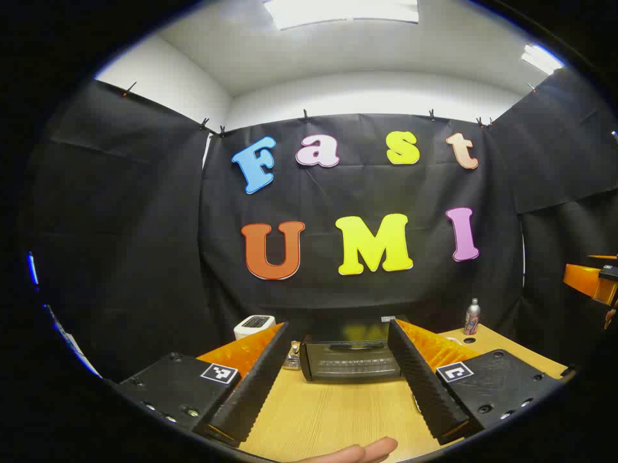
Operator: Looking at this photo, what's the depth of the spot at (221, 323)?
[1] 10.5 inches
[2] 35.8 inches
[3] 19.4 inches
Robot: 2
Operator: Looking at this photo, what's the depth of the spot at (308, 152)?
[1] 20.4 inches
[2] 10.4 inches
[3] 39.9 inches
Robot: 3
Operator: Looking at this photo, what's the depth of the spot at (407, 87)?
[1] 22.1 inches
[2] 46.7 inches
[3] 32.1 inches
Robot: 2
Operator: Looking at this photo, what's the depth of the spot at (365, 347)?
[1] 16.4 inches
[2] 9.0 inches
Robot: 1
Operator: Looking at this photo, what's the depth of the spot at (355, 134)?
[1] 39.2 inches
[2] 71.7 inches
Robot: 1
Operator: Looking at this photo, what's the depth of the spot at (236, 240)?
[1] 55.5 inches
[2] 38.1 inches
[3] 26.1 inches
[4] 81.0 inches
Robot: 2
